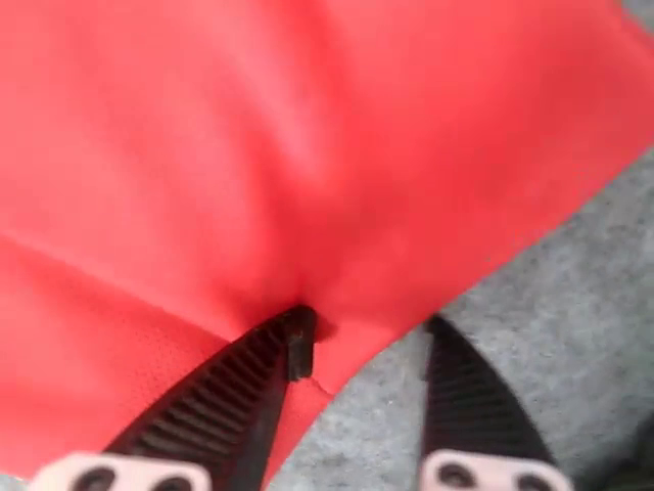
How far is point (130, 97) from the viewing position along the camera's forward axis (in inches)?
3.78

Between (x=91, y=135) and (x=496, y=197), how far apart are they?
9.2 centimetres

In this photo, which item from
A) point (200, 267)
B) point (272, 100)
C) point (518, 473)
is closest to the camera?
point (518, 473)

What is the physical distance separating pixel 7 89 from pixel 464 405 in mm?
111

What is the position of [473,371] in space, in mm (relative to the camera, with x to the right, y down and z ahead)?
(30, 28, 102)

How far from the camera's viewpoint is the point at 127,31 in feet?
0.290

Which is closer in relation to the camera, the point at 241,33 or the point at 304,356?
the point at 241,33

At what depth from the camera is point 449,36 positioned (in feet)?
0.296

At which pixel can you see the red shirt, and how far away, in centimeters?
(257, 153), 10.5 centimeters

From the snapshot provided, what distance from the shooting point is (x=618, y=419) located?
0.136 metres

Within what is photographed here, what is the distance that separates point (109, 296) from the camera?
4.88 inches

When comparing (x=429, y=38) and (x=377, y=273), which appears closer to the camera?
(x=429, y=38)

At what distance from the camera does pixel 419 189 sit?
0.361 ft

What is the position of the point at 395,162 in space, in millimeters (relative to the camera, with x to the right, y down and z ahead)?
(14, -19, 106)

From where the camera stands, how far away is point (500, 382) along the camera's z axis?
0.098 metres

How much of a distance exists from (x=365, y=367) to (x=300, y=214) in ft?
0.167

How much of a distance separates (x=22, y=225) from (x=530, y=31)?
0.393ft

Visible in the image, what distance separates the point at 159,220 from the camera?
11.2 centimetres
